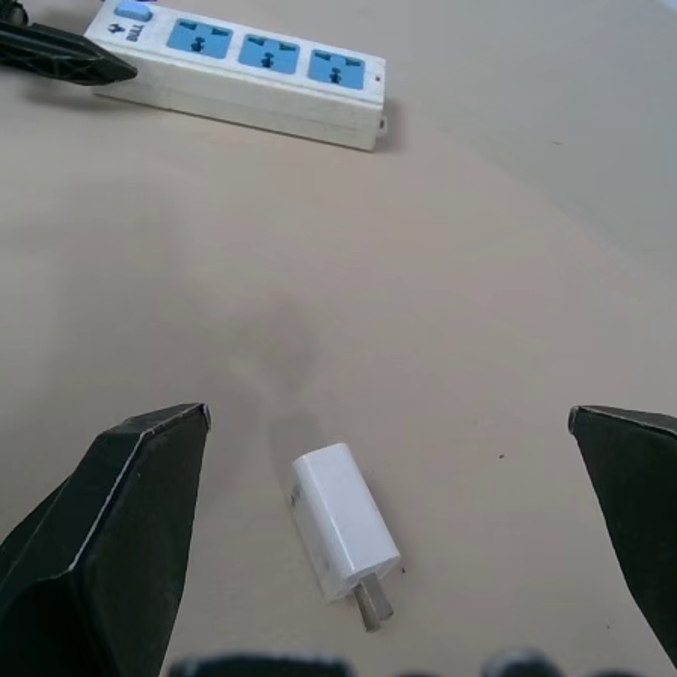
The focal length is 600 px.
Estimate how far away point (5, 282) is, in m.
0.27
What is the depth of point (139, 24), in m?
0.34
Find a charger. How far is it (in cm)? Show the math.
Pixel: (341, 520)
Endpoints: (306, 454), (382, 619)
Apparent span = sqrt((382 - 306)^2 + (619 - 454)^2) = 182 px
Physical span ≈ 6.7 cm
Distance = focal length * physical span / apparent span = 600 * 6.7 / 182 = 22.1 cm
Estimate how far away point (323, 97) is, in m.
0.35
